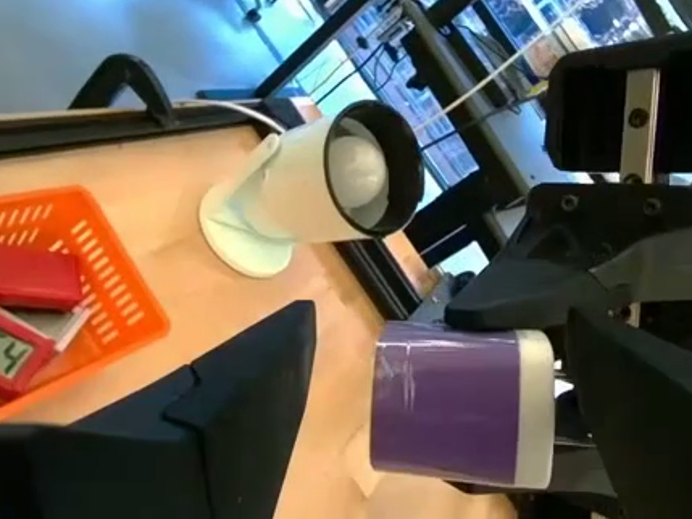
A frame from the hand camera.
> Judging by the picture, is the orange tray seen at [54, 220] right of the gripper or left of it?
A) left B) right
A)
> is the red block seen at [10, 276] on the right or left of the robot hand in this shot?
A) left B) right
A)
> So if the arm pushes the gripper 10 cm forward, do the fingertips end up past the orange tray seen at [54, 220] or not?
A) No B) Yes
A)
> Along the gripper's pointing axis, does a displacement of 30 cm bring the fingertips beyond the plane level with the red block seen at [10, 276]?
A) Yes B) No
A)
